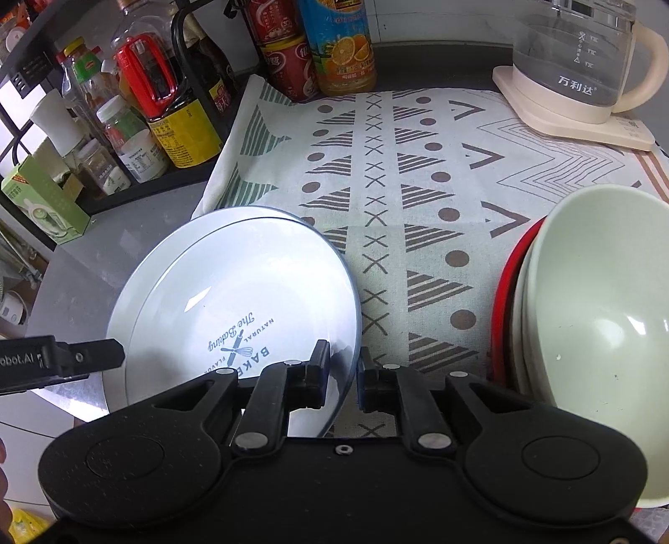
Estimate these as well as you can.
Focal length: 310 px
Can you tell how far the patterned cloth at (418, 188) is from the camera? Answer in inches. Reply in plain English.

About 10.1 inches.

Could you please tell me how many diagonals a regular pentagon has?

A regular pentagon has five diagonals.

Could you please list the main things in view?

In view are plates, stacked bowls, a patterned cloth, a glass kettle, a rack of bottles and jars, some cans, a green box and a black gripper.

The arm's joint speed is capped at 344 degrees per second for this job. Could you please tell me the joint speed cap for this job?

The joint speed is capped at 344 degrees per second.

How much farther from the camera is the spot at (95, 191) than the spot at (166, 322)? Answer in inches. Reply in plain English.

Close to 6.3 inches.

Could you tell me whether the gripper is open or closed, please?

It is slightly open.

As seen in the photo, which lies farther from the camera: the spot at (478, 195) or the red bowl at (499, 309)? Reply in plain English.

Probably the spot at (478, 195).

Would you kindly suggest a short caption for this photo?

Robot gripper above a kitchen counter with dishes

